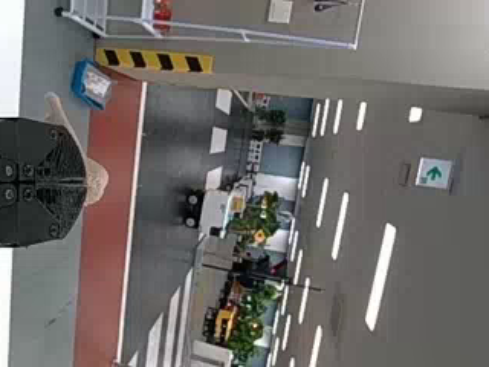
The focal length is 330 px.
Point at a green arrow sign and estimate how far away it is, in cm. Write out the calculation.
Pixel: (433, 175)
Endpoints: (432, 187), (436, 160)
Apparent span = √((436 - 432)² + (187 - 160)²) = 27 px
True span ≈ 22.0 cm
Distance from the camera = focal length × true span / apparent span = 330 × 22.0 / 27 = 268.9 cm
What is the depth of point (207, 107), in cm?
592.9
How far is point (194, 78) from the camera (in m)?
2.453
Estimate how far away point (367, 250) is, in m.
4.487
